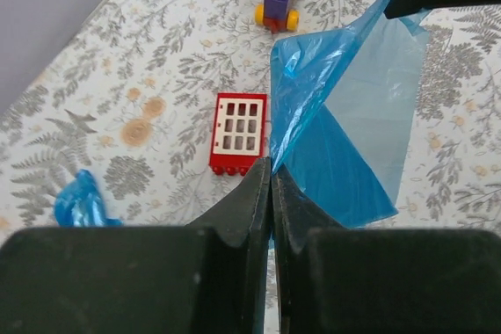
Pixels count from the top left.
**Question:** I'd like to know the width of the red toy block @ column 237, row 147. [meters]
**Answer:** 0.062

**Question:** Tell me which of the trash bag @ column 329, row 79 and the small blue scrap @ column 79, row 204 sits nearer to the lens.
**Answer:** trash bag

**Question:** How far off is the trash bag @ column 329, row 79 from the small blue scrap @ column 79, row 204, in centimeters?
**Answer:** 36.8

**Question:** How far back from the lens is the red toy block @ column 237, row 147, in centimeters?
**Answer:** 41.4

